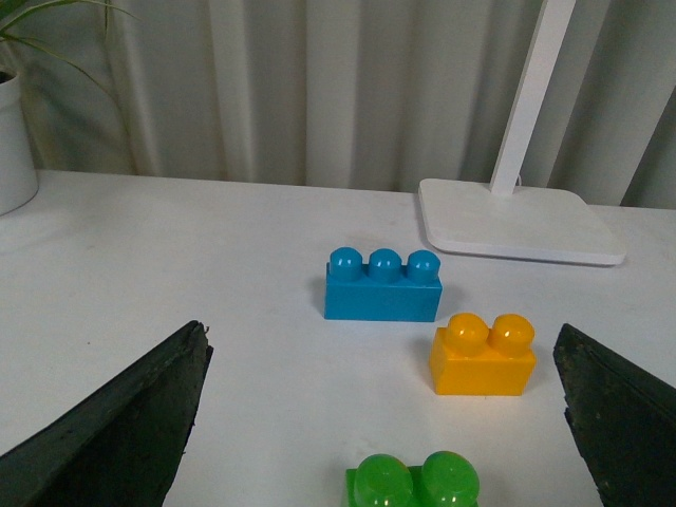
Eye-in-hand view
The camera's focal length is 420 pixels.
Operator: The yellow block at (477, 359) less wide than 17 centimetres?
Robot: yes
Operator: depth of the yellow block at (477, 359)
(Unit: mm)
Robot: 283 millimetres
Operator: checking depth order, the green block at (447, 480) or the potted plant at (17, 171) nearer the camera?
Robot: the green block
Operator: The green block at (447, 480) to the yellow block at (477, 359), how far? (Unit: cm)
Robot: 10.4 centimetres
